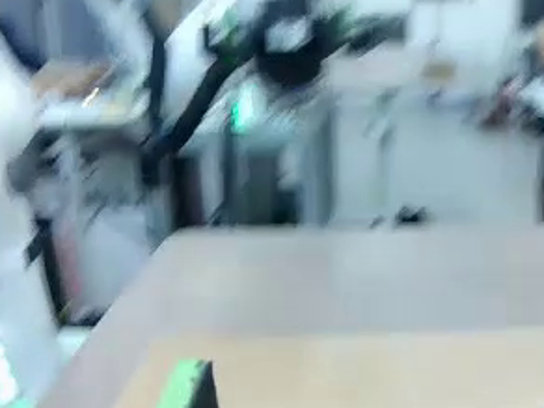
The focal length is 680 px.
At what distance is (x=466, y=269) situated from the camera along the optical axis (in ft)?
2.63

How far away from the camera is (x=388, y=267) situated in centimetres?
84.6

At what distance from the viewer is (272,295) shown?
0.81 metres

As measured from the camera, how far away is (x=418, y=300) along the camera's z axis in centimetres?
74.0
